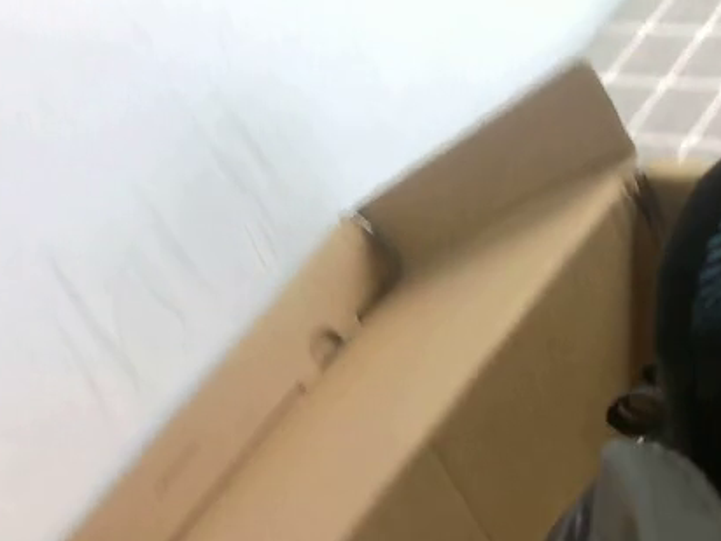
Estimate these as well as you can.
[INFO] point x=389, y=517 depth value: 0.322 meters
[INFO] point x=216, y=289 depth value: 0.511 meters
[INFO] point x=401, y=259 depth value: 0.529 meters
[INFO] point x=476, y=358 depth value: 0.355 meters
[INFO] point x=100, y=104 depth value: 0.455 meters
[INFO] point x=410, y=25 depth value: 0.582 meters
[INFO] camera range to point x=48, y=429: 0.458 meters
